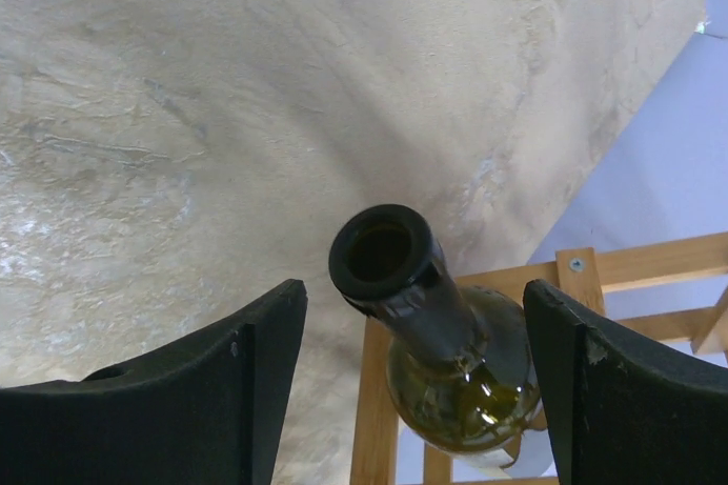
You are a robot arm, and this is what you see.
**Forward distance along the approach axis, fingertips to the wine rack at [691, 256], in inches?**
About 2.0 inches, forward only.

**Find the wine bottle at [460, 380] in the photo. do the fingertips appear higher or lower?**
In the photo, the fingertips appear higher than the wine bottle at [460, 380].

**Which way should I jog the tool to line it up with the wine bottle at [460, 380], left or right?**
Right for the wine bottle at [460, 380].

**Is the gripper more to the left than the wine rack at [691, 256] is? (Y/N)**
Y

